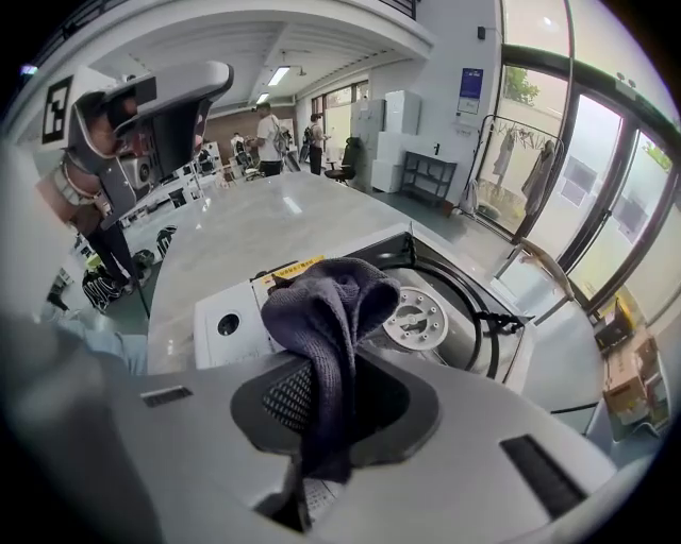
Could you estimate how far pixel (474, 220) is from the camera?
2019 mm.
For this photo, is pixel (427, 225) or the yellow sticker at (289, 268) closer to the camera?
The yellow sticker at (289, 268).
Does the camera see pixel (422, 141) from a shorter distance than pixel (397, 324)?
No.
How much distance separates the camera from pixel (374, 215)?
448 mm.
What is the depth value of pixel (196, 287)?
247 mm.
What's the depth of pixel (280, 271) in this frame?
174 mm.
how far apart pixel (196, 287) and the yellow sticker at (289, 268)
234 mm.
